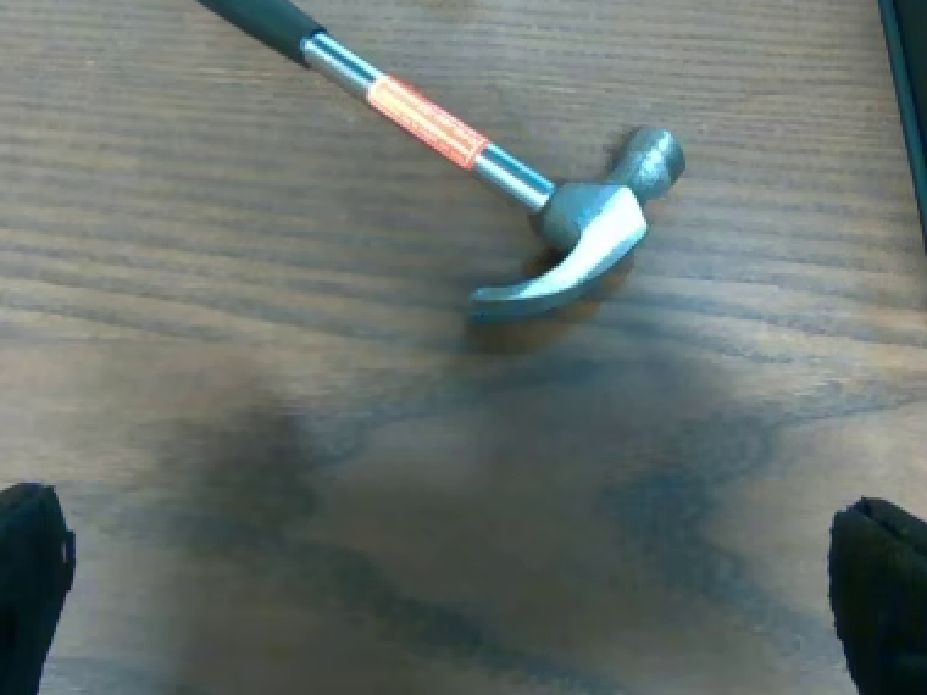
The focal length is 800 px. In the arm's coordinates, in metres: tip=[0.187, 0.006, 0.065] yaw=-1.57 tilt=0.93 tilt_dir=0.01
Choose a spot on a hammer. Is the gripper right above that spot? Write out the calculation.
Hammer: at (586, 215)
Going straight down, the gripper lands at: (453, 590)
Error right in the picture ≈ 0.029 m
Error up in the picture ≈ 0.079 m
Picture right, in the arm's axes = (cos(yaw), sin(yaw)) = (cos(-1.57), sin(-1.57)) = (0.001, -1.000)
Picture up, in the arm's axes = (-sin(yaw), cos(yaw)) = (1.000, 0.001)
Move = error right × picture right + error up × picture up = 0.029 × (0.001, -1.000) + 0.079 × (1.000, 0.001) = (0.079, -0.029) m
Target = tip + move = (0.187, 0.006) + (0.079, -0.029) = (0.266, -0.023) m
Distance to move = √(0.079² + (-0.029)²) = 0.084 m
Lined up (within 0.02 m)? 0.084 ≥ 0.02, so no
